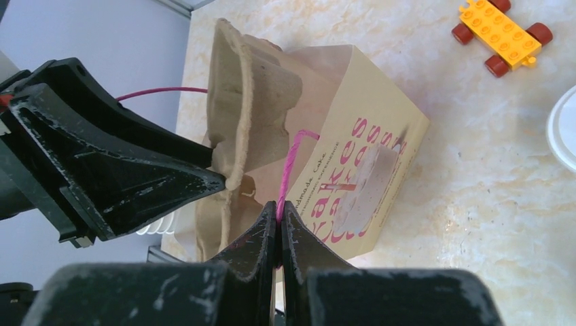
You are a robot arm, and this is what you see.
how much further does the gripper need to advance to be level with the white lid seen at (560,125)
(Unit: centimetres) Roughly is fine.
That'd be 9cm.
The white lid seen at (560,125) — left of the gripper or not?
No
